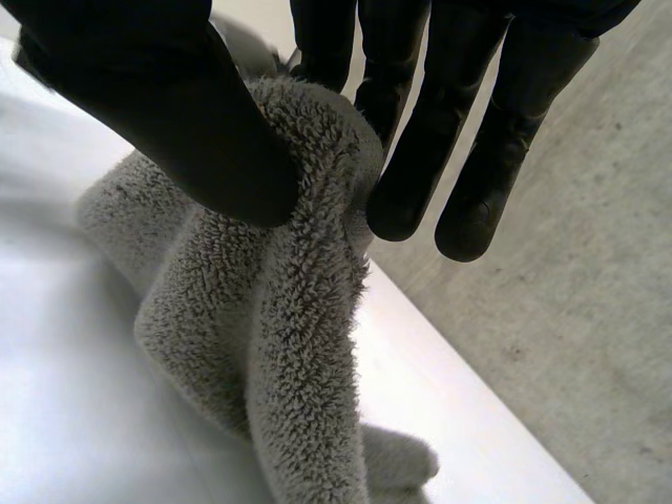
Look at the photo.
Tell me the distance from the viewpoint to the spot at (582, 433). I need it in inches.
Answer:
24.0 in.
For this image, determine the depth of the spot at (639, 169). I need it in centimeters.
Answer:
58.4 cm.
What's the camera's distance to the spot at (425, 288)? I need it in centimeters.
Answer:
75.9 cm.
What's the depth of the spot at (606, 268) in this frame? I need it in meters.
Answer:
0.602 m.
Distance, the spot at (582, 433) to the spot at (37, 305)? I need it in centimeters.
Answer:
70.5 cm.
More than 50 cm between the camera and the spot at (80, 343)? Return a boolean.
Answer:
False
